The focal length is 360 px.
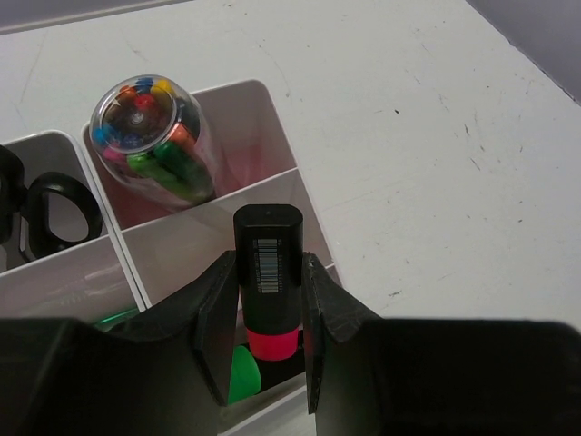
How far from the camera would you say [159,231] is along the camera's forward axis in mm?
173

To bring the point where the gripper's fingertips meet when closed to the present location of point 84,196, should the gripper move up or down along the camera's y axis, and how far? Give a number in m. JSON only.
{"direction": "up", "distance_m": 0.027}

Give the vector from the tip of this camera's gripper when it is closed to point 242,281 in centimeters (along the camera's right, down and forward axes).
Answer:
(-1.1, 0.7, -0.6)

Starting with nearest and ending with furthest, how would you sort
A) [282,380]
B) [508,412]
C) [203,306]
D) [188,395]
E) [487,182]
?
[508,412], [188,395], [203,306], [282,380], [487,182]

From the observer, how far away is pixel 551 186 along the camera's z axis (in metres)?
0.356

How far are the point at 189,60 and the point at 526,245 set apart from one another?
378 mm

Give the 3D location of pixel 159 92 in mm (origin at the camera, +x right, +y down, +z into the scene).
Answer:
(-50, -52, 144)

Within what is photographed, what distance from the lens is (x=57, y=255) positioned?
15.2cm

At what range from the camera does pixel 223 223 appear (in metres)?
0.196

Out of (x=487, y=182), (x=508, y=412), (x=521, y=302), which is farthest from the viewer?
(x=487, y=182)

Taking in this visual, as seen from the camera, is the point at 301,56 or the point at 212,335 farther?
the point at 301,56

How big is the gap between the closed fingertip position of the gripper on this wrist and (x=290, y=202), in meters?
0.062

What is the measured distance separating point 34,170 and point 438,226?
0.979 feet

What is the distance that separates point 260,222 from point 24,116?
0.310m

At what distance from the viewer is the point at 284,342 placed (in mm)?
172

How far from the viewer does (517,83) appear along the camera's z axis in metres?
0.424

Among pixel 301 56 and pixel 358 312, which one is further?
pixel 301 56

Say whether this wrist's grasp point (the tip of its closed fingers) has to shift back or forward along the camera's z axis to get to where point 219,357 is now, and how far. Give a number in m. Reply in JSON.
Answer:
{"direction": "back", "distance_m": 0.057}

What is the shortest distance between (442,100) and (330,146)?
0.154 m

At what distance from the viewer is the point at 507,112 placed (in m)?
0.398

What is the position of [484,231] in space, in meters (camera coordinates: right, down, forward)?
(0.182, 0.009, 0.321)

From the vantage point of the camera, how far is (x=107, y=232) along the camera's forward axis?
0.161 metres

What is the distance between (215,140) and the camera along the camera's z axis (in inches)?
6.58

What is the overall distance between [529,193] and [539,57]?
263 millimetres

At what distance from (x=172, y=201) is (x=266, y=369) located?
0.102m

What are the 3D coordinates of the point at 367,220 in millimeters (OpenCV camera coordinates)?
(73, -1, 312)
